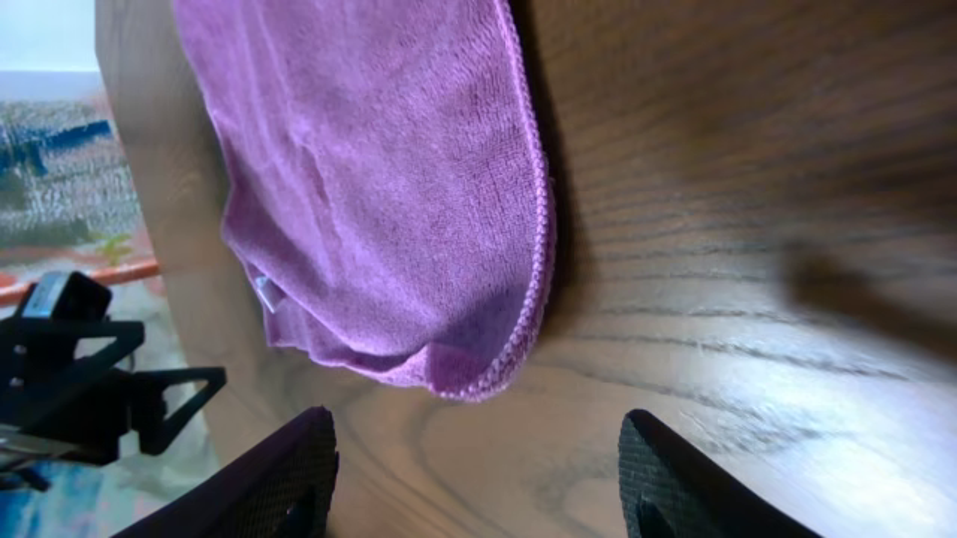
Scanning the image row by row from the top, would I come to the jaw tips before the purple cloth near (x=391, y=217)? no
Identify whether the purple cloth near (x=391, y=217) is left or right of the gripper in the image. left
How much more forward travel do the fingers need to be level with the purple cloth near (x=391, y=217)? 13.4 cm
